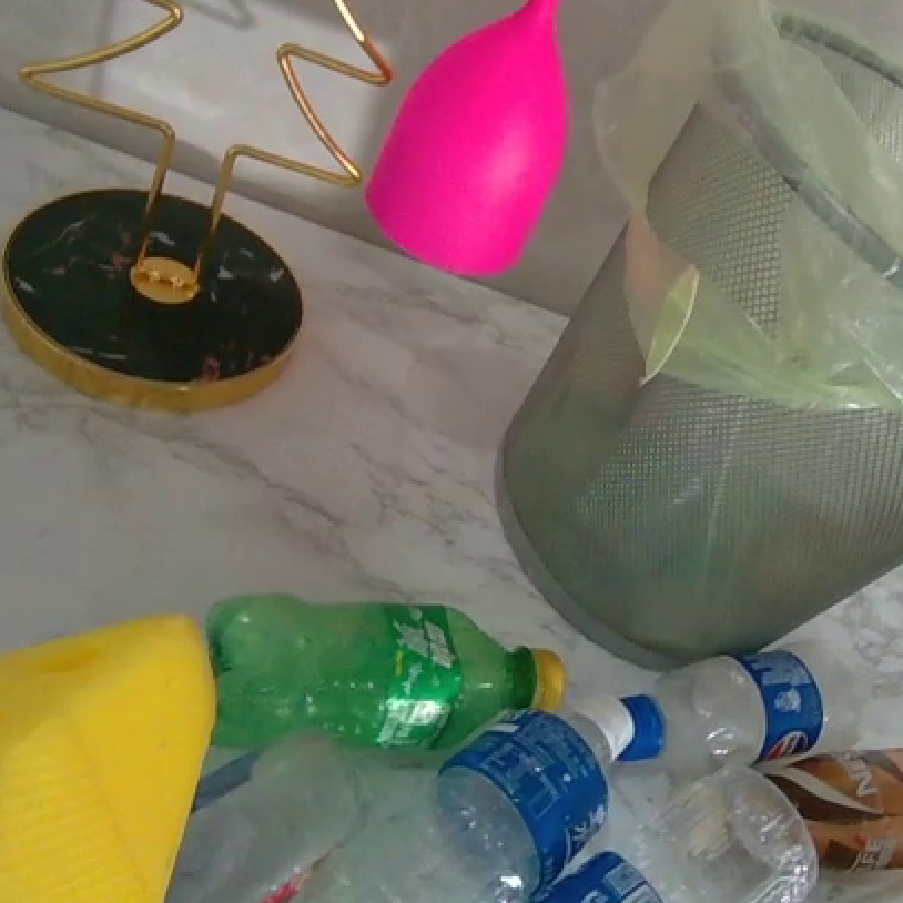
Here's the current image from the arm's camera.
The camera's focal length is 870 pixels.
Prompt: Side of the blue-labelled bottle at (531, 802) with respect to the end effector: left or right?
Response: It's left for the blue-labelled bottle at (531, 802).

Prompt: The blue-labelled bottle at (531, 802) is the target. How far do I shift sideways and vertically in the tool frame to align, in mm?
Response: To center the blue-labelled bottle at (531, 802) on the tool axis, the gripper moves 20 millimeters left and 237 millimeters down.

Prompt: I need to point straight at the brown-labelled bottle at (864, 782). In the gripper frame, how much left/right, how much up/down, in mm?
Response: It's 144 millimeters right and 316 millimeters down in the gripper's frame.

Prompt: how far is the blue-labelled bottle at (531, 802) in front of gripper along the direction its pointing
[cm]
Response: Around 15.1 centimeters forward.

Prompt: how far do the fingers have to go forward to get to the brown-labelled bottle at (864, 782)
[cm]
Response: Around 22.0 centimeters to go.

